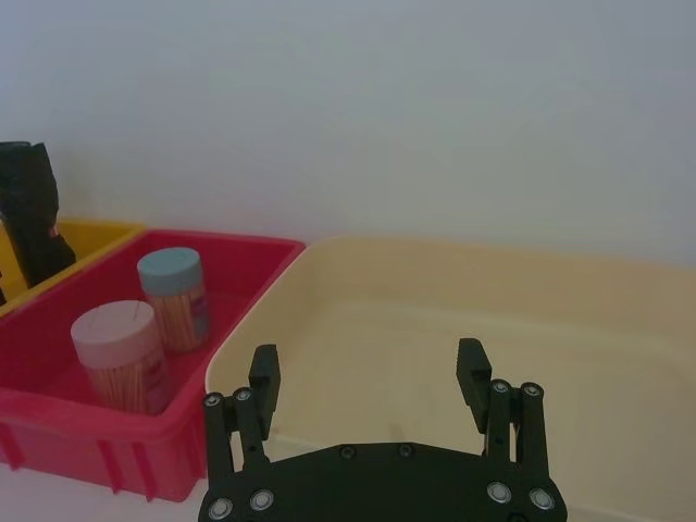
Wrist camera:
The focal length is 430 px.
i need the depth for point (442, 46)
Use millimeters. The depth is 322 mm.
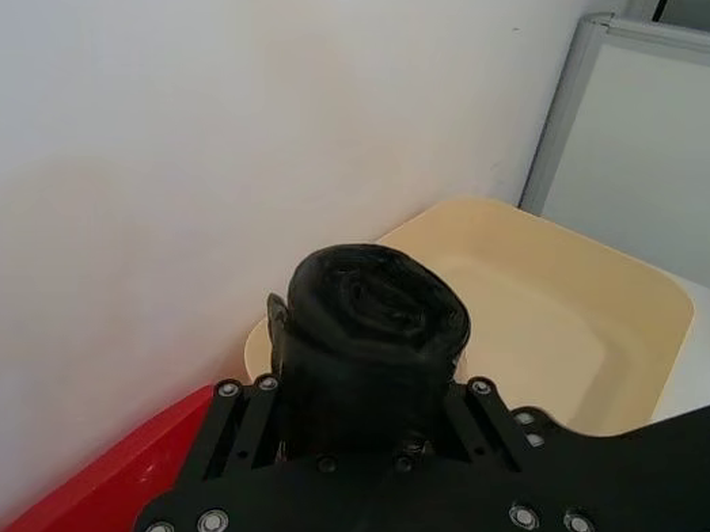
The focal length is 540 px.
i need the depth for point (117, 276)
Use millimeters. The depth is 274 mm.
